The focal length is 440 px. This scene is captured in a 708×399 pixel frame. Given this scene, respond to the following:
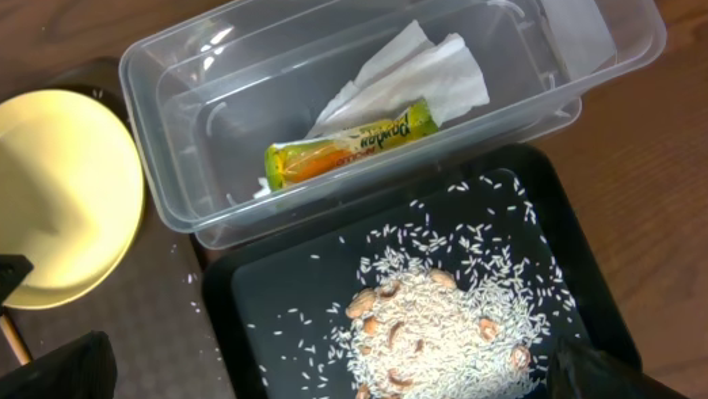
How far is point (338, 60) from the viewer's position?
376 mm

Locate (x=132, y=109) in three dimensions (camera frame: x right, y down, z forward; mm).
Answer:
(-143, -58, 275)

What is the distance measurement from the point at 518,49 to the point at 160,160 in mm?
294

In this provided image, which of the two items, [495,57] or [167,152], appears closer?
[167,152]

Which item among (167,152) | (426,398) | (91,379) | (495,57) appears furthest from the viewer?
(495,57)

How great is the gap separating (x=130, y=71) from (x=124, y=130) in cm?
10.2

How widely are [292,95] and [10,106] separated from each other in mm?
251

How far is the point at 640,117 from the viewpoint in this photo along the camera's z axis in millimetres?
363

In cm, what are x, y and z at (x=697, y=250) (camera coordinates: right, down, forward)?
(25.9, 3.9, 34.6)

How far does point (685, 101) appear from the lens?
0.364 meters

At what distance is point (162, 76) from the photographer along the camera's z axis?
0.305 meters

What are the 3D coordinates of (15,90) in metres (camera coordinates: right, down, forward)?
(-0.313, -0.101, 0.387)

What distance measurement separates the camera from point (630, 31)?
0.911 ft

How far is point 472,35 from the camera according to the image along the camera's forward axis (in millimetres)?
376

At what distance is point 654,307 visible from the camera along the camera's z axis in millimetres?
340

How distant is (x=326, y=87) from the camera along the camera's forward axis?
0.373m

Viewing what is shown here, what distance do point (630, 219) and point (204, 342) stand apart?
34.9cm

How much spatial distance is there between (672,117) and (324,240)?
0.291m

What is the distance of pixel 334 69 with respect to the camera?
1.230 feet

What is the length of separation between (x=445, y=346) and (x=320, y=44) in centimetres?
26.0

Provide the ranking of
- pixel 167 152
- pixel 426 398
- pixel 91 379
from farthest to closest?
pixel 426 398, pixel 167 152, pixel 91 379

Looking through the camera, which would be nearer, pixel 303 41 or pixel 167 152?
pixel 167 152

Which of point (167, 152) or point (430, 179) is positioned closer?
point (167, 152)
